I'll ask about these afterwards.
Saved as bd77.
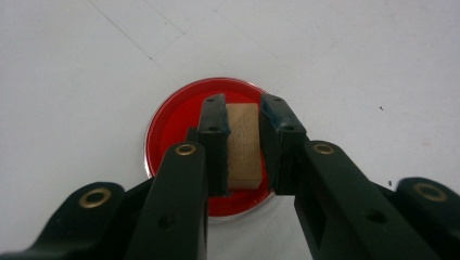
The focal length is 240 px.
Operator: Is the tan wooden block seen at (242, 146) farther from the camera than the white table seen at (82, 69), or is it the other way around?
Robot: the white table
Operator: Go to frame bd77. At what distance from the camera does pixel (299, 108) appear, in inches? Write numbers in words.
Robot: six inches
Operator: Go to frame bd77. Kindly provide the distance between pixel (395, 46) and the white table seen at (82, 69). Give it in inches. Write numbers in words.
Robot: eight inches
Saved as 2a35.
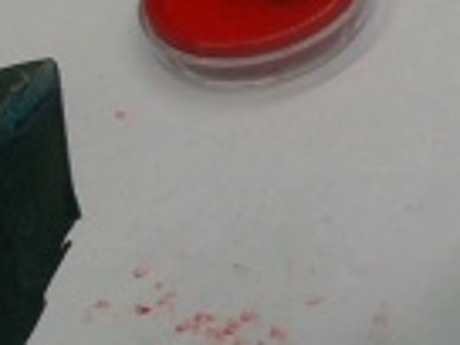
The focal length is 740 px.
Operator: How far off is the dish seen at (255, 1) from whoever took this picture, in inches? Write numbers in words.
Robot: nine inches
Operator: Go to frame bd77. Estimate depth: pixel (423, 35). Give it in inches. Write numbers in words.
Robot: six inches
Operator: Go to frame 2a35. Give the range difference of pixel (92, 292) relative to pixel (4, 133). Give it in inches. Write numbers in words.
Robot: four inches
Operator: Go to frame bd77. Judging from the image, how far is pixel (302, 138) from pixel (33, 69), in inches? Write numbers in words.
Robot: seven inches
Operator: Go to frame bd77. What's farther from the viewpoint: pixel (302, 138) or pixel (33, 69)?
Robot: pixel (33, 69)
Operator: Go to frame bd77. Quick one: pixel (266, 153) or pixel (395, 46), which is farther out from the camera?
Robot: pixel (395, 46)
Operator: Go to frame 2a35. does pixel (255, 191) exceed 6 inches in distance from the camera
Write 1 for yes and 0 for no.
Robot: 1
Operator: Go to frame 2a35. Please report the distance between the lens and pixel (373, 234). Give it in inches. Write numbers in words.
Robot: seven inches
